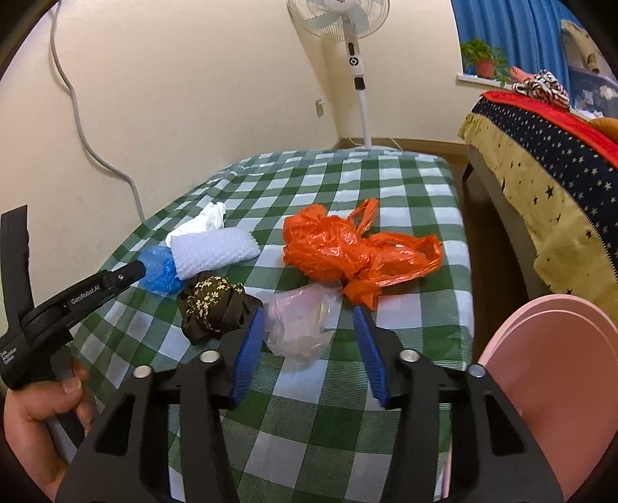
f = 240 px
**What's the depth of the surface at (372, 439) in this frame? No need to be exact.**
10 cm

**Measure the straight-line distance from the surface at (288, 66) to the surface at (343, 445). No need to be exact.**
105 cm

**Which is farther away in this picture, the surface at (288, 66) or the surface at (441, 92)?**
the surface at (441, 92)

